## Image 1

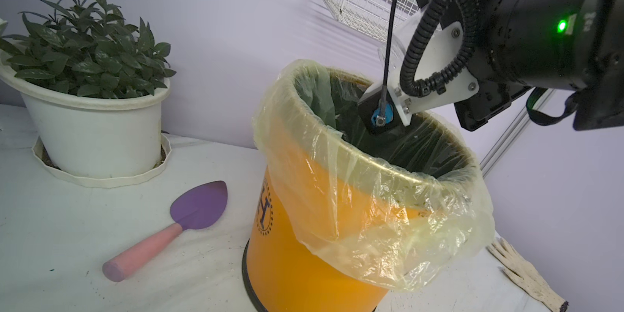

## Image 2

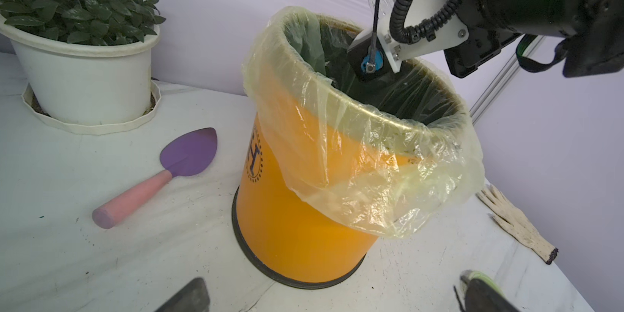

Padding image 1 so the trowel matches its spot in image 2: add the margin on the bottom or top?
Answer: bottom
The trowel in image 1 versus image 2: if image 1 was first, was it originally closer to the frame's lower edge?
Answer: yes
